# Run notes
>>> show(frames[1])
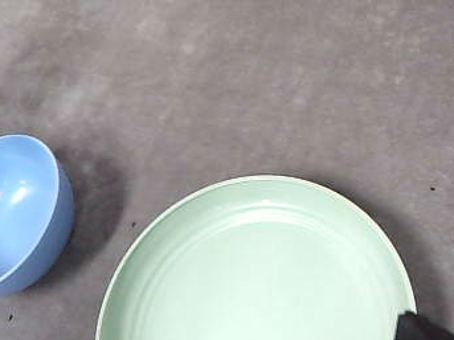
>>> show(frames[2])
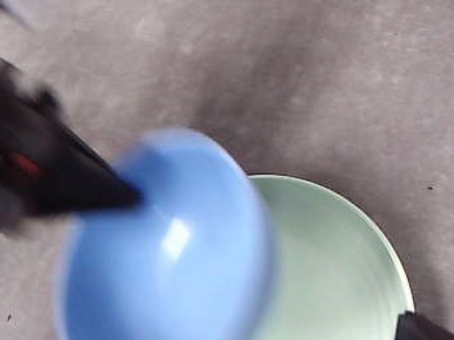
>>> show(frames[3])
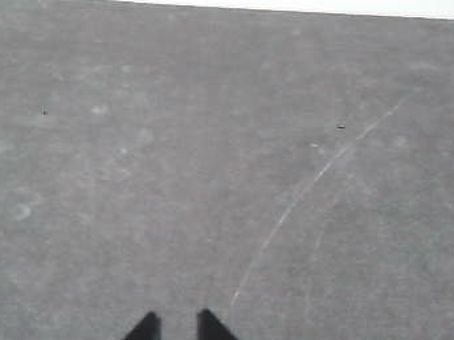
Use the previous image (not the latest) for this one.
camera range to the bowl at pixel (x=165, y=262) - 338 millimetres
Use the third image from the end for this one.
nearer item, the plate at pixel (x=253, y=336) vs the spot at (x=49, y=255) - The plate at pixel (x=253, y=336)
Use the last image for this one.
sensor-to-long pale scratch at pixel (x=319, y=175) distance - 411 millimetres
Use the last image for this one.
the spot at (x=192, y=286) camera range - 304 millimetres
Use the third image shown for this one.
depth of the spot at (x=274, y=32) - 652 millimetres
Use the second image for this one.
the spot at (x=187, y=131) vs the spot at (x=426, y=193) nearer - The spot at (x=426, y=193)
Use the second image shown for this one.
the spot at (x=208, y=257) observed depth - 322 millimetres
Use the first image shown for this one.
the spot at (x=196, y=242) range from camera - 411 millimetres
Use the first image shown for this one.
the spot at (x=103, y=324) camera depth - 385 millimetres
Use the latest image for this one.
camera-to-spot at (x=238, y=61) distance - 571 millimetres
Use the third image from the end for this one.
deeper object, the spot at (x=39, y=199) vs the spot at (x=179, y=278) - The spot at (x=39, y=199)
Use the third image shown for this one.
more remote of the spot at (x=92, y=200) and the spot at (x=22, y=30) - The spot at (x=22, y=30)
